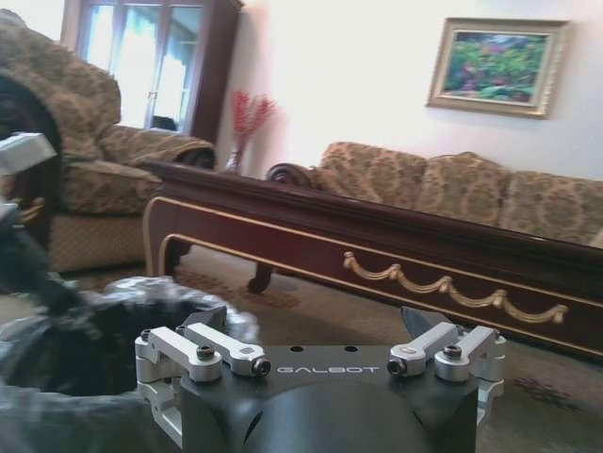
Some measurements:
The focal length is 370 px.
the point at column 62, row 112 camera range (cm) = 164.1
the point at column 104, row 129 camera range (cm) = 195.8
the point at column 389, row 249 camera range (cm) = 83.4
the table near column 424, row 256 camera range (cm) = 80.8
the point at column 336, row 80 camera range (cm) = 304.9
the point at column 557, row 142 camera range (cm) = 250.5
